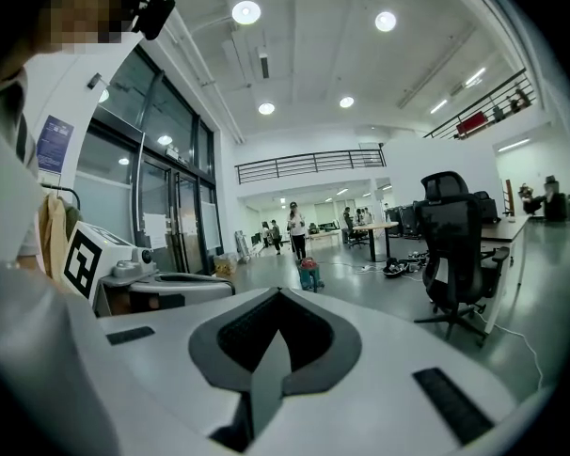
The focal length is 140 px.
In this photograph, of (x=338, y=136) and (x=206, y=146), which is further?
(x=338, y=136)

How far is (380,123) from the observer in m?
5.010

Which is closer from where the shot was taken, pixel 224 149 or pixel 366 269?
pixel 366 269

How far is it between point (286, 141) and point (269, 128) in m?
0.905

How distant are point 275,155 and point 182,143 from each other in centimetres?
350.8

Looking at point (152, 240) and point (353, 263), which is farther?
point (353, 263)

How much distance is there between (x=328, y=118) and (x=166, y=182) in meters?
6.391

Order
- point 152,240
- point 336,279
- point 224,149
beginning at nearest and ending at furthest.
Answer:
1. point 152,240
2. point 336,279
3. point 224,149

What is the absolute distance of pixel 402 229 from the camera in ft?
13.570

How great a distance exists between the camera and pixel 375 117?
498.8 centimetres

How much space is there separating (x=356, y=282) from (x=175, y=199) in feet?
11.695

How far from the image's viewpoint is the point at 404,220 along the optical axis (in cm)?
392.7

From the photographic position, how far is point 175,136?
2301 millimetres

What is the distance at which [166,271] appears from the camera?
6.204 ft

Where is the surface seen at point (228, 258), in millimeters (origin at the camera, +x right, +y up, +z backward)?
(-1412, -762, -3381)

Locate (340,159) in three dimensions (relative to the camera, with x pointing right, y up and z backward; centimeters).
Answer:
(229.4, 281.0, -532.0)

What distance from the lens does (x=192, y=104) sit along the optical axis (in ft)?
8.448

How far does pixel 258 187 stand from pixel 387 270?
186.73 inches

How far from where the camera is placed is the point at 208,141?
3903mm

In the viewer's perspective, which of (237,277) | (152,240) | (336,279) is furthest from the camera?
(237,277)

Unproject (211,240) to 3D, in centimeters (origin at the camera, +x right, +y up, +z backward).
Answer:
(-201.3, -35.1, -362.8)

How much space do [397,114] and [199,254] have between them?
10212 millimetres

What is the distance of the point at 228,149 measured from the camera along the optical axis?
4.588 meters
